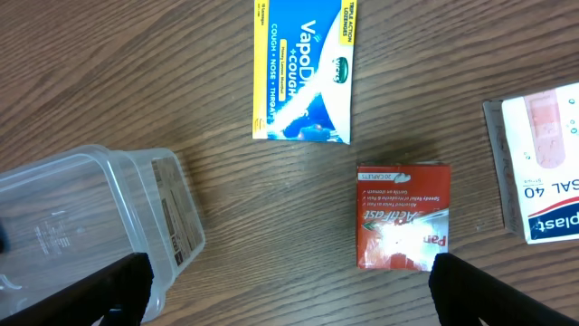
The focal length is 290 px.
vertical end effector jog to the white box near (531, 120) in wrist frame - Up 1.3 cm
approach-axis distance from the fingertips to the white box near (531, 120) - 12.5 cm
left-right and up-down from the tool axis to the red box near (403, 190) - Right 9.0 cm / down 4.4 cm
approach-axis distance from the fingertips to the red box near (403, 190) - 12.7 cm
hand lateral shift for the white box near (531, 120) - Right 16.9 cm
